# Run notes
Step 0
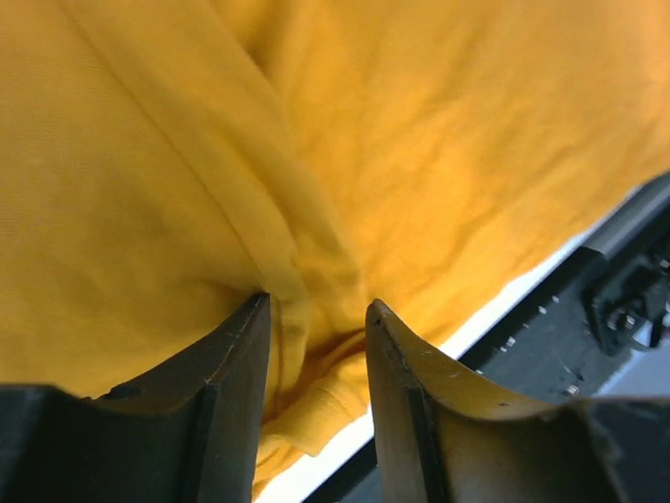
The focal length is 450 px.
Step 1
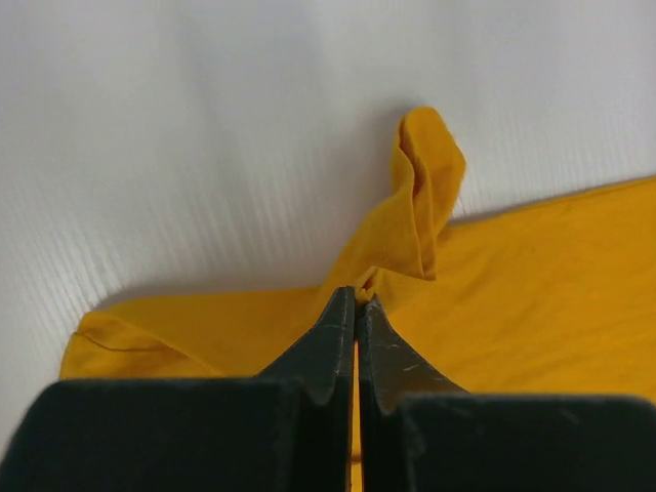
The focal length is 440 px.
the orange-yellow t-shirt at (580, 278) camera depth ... 25 cm
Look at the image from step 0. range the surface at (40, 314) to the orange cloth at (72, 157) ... 5 cm
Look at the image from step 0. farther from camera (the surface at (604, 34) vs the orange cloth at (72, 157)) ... The surface at (604, 34)
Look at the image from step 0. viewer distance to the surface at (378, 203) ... 18 cm
